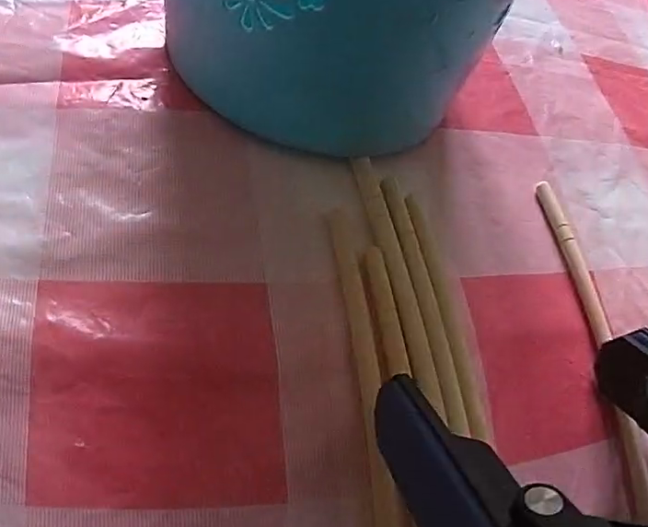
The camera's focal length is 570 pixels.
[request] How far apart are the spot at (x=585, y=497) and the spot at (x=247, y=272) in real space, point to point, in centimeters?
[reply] approximately 12 cm
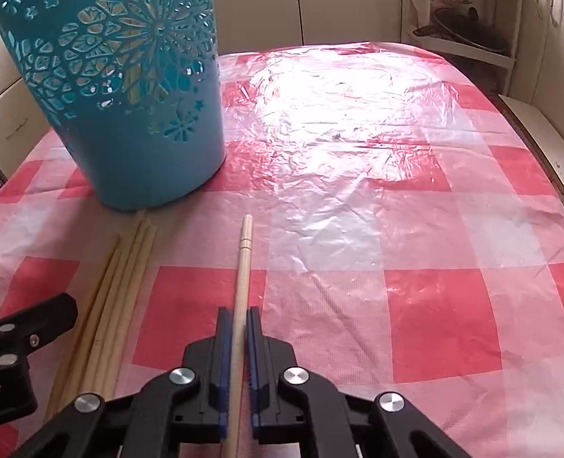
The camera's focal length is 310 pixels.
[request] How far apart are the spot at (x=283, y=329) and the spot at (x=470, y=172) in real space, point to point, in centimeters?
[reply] approximately 16 cm
